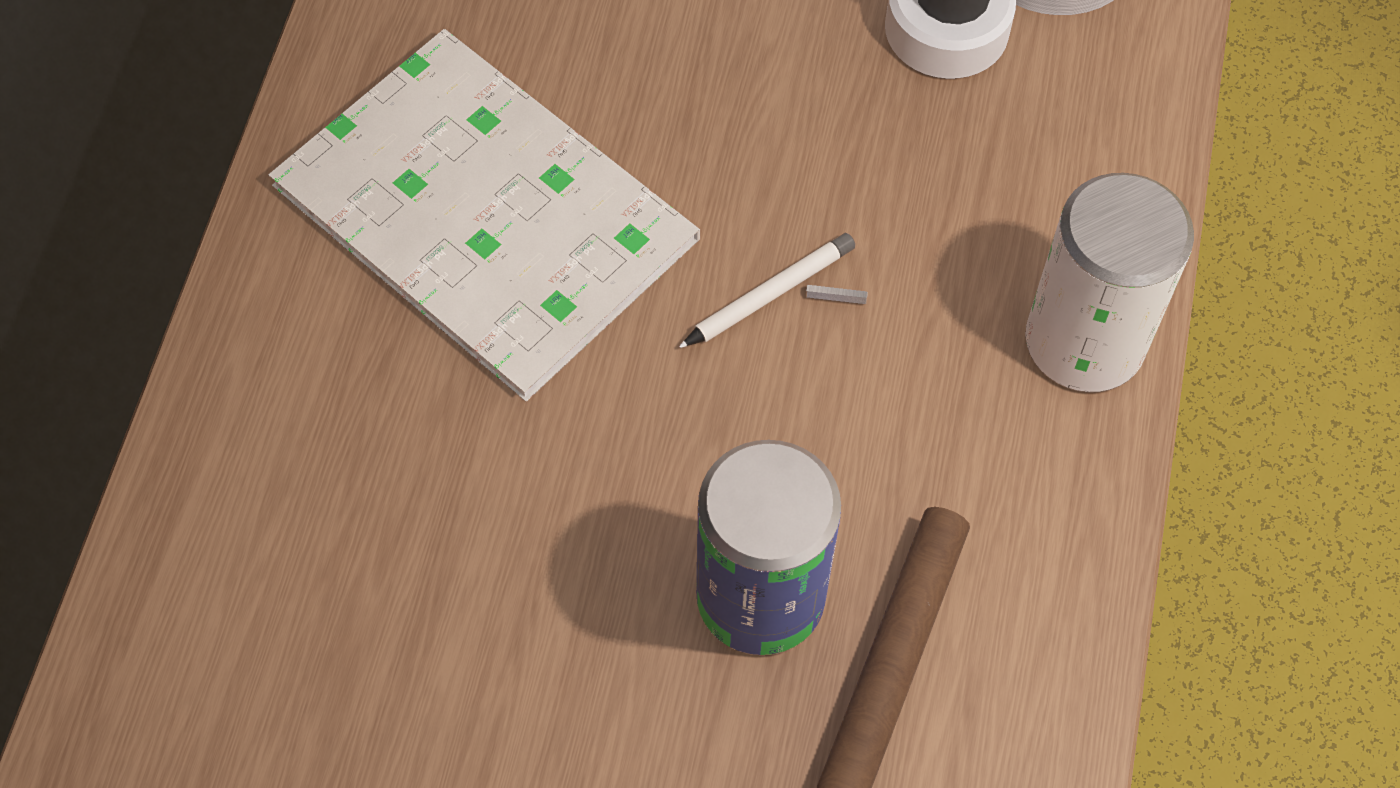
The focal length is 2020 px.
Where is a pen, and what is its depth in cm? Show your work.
Position in the image: (770, 290)
Endpoints: (680, 346), (852, 239)
Size in the image = √((852 − 680)² + (346 − 239)²) = 203 px
Real size ≈ 11.5 cm
Depth = focal length × real size ÷ size in the image = 2020 × 11.5 ÷ 203 = 114.4 cm
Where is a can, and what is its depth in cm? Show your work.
Position in the image: (1108, 280)
Endpoints: (1047, 257), (1166, 307)
Size in the image = √((1166 − 1047)² + (307 − 257)²) = 129 px
Real size ≈ 6.4 cm
Depth = focal length × real size ÷ size in the image = 2020 × 6.4 ÷ 129 = 100.2 cm
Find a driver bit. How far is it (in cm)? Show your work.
Position in the image: (836, 294)
Endpoints: (807, 291), (866, 297)
Size in the image = √((866 − 807)² + (297 − 291)²) = 59 px
Real size ≈ 3.2 cm
Depth = focal length × real size ÷ size in the image = 2020 × 3.2 ÷ 59 = 109.6 cm
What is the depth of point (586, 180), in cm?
113.7
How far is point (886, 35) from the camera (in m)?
1.19
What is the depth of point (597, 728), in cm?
100.6
